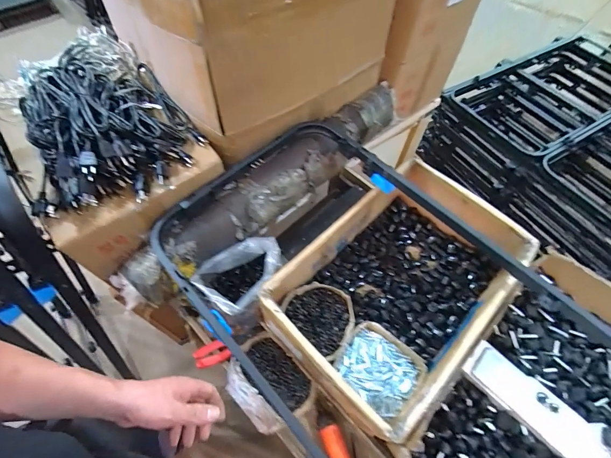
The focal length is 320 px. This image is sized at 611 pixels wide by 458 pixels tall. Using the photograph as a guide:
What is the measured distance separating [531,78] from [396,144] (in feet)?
3.70

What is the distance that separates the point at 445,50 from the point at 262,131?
64.2cm

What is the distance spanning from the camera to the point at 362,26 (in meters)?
0.73

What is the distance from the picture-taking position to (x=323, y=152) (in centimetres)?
81.4

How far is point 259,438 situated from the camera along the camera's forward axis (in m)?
1.20

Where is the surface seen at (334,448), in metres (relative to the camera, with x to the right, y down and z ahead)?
(0.057, 0.435, 0.628)

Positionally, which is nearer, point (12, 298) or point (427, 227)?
point (12, 298)

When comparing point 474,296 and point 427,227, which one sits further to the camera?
point 427,227

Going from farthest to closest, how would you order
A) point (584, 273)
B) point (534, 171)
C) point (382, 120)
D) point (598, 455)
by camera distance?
point (534, 171) → point (382, 120) → point (584, 273) → point (598, 455)

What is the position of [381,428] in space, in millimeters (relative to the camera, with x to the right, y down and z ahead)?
(123, 322, 513)

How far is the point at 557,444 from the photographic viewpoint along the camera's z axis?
1.906 ft

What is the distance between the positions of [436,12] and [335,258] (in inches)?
26.86

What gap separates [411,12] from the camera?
0.77 metres

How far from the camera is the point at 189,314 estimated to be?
0.78 metres

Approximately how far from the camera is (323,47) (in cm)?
71.0

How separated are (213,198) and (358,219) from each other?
33.7cm

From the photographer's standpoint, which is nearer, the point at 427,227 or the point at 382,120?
the point at 427,227

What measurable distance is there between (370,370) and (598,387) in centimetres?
48.2

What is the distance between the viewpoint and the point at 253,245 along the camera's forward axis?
0.70m

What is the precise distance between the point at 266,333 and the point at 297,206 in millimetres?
570

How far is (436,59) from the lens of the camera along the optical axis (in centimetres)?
96.0

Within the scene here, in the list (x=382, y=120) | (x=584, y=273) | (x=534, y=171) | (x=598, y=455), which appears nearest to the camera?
(x=598, y=455)

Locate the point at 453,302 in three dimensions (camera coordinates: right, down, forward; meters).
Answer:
(0.351, 0.174, 0.750)
